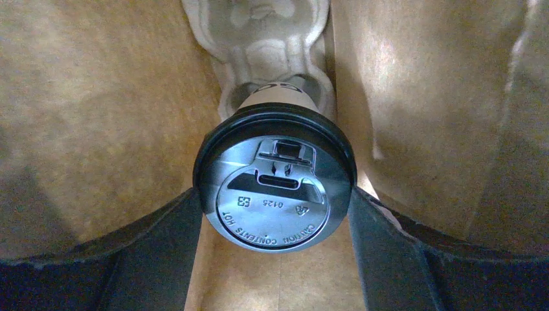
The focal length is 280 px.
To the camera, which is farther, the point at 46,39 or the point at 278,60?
the point at 278,60

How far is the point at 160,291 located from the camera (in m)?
0.086

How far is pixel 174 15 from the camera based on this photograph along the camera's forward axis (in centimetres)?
19.1

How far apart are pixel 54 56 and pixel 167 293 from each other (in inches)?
3.44

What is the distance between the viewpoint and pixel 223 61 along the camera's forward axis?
0.232 m

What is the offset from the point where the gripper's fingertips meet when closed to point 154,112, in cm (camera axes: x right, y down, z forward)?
(-6.6, -4.3, 0.2)

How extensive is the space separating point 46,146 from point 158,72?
87 mm

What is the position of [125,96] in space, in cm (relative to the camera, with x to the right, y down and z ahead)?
(-7.0, -2.7, 12.8)

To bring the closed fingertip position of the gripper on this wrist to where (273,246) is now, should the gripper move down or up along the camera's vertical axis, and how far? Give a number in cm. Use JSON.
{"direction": "down", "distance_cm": 3.2}

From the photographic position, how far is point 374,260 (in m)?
0.100

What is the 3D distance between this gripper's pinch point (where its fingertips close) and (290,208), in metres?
0.012

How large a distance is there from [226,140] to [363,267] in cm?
7.9

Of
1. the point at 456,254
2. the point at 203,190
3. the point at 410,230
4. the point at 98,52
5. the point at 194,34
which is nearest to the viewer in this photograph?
the point at 456,254

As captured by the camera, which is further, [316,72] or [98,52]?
[316,72]

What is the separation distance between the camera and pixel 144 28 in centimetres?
15.1

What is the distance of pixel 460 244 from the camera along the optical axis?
7.3cm

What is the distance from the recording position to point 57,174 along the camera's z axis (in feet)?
0.293

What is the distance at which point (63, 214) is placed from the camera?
0.295ft

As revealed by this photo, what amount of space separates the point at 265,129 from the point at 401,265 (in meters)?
0.074

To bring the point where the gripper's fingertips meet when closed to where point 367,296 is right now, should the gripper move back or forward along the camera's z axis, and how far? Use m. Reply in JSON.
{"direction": "back", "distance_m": 0.040}

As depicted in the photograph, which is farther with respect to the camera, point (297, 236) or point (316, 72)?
point (316, 72)

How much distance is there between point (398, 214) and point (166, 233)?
3.22 inches

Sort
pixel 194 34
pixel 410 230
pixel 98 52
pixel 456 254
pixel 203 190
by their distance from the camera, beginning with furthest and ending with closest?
pixel 194 34 > pixel 203 190 > pixel 98 52 > pixel 410 230 > pixel 456 254

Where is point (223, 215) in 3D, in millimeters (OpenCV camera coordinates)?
(-29, 31, 146)

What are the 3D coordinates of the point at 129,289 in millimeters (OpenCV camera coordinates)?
(-37, 33, 69)

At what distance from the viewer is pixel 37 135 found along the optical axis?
0.084m
